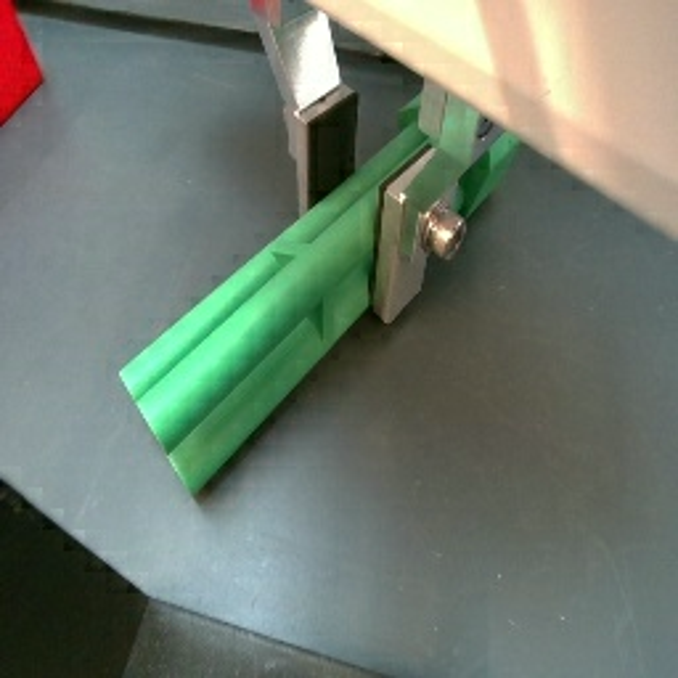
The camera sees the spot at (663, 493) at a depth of 4.7 in.
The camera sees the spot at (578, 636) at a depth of 4.1 in.
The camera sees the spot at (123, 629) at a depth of 3.5 in.
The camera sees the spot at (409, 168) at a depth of 4.7 in.
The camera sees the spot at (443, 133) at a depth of 4.7 in.
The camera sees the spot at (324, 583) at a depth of 4.3 in.
